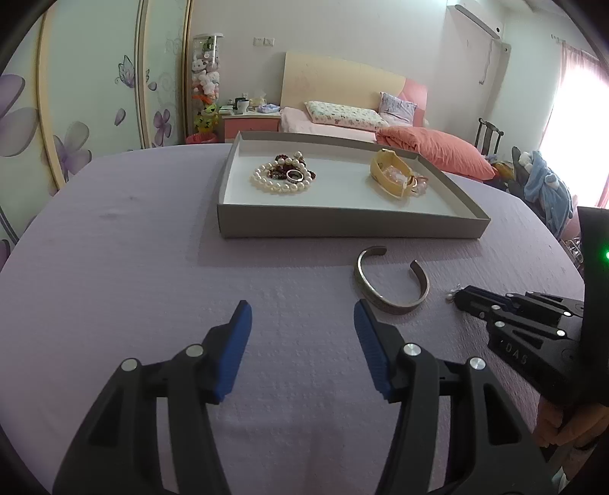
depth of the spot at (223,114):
1561 millimeters.
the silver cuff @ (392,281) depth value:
187 millimeters.
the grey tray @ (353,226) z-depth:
207 millimeters.
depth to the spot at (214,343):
80 millimeters.
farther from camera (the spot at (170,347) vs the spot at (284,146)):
The spot at (284,146).
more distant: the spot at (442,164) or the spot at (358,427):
The spot at (442,164).
